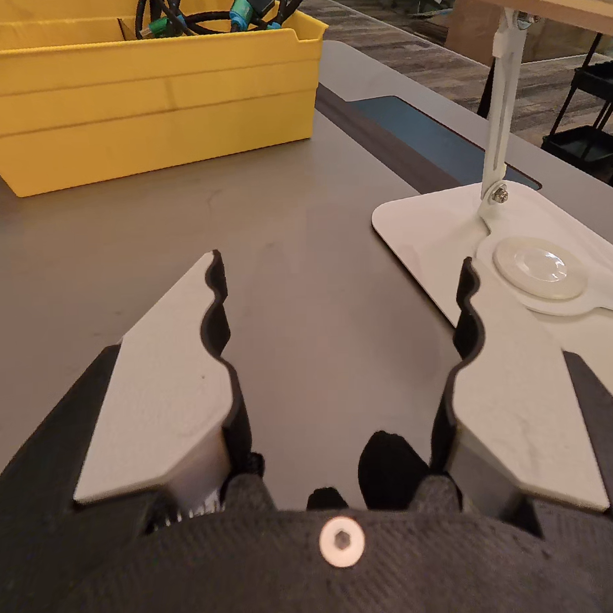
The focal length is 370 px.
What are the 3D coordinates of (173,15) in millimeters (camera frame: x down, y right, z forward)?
(-236, -106, 299)

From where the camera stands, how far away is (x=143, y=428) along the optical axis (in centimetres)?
7.3

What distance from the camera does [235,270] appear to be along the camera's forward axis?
25.9 centimetres

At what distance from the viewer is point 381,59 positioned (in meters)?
2.774

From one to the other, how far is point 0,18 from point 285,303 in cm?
41.5

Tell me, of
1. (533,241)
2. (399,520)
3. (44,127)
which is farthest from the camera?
(44,127)

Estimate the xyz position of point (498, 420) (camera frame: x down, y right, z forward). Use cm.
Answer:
(2.2, 3.7, 6.9)

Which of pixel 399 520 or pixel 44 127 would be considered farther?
pixel 44 127

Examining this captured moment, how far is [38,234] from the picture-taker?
0.286 metres

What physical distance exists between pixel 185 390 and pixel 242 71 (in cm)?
31.6

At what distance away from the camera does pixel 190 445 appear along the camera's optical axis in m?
0.069

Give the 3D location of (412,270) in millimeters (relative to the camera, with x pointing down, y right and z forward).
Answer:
(-25, 75, 249)

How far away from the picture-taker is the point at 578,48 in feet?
9.636

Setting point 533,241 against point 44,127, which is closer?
point 533,241

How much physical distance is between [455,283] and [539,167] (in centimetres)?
21.9

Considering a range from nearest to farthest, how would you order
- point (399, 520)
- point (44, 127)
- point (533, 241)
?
point (399, 520) < point (533, 241) < point (44, 127)

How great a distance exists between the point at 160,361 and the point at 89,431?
0.73 inches

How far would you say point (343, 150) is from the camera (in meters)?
0.374

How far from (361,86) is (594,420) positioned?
1.788 feet

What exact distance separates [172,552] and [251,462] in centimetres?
12.8

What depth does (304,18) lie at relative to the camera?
332mm

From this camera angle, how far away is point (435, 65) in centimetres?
269.5
